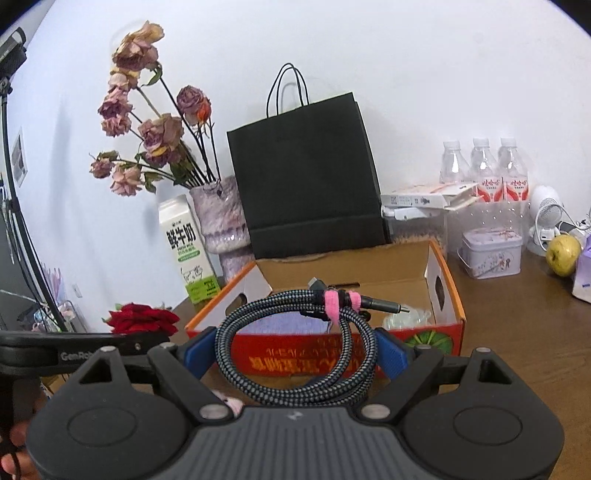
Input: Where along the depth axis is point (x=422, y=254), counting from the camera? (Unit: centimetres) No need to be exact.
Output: roughly 42 centimetres
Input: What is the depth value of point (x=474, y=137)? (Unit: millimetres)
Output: roughly 404 millimetres
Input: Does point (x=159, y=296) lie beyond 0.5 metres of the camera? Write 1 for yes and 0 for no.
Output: 1
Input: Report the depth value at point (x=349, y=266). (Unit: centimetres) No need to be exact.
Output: roughly 47 centimetres
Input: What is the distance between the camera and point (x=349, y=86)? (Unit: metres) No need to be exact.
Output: roughly 0.45 metres
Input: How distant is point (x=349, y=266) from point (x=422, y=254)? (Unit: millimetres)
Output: roughly 127 millimetres
